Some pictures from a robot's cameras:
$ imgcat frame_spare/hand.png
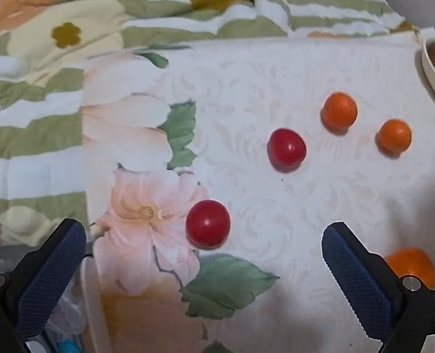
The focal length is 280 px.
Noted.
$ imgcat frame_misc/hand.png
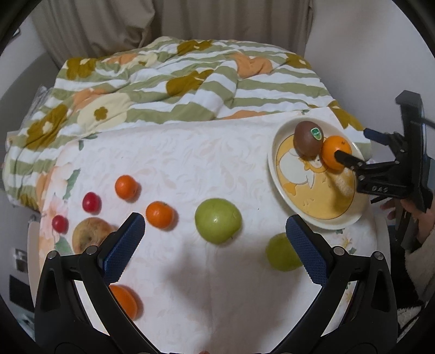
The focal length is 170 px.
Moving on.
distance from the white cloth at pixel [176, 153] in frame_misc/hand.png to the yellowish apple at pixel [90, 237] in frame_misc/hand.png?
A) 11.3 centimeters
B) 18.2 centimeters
B
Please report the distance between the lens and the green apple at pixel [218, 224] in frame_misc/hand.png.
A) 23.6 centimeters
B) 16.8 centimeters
B
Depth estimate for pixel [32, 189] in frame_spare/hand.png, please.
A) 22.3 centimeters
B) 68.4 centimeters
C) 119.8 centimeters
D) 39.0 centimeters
D
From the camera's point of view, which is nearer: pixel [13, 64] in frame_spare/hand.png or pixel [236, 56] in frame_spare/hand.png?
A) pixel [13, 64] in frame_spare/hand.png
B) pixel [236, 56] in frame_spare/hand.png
B
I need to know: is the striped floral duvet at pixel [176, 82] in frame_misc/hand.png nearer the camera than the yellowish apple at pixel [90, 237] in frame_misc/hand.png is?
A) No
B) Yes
A
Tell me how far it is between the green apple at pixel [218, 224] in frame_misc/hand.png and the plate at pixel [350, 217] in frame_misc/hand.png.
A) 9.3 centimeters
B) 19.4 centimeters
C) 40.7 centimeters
B
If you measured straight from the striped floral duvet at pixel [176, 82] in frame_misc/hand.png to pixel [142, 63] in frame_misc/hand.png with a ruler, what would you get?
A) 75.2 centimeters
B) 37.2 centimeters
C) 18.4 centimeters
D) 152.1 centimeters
B
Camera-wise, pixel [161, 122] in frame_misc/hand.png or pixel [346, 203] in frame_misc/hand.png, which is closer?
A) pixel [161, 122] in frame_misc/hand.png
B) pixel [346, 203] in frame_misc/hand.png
B
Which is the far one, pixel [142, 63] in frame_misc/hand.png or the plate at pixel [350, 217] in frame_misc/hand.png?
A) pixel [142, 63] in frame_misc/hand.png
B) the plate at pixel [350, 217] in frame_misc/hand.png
A
